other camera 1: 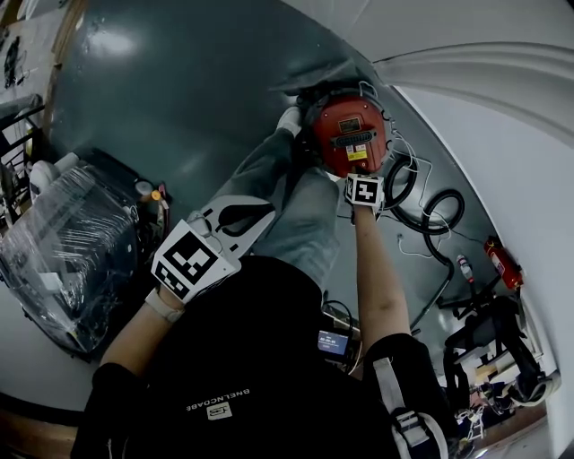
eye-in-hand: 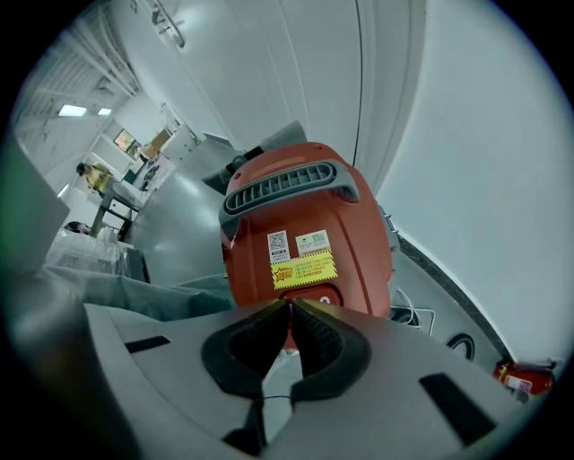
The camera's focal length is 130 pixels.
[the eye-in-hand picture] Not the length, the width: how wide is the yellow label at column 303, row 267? It's about 2.4 cm across.
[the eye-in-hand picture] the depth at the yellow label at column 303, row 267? About 12.4 cm.
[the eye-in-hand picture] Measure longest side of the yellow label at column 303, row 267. 6.0 cm or so.
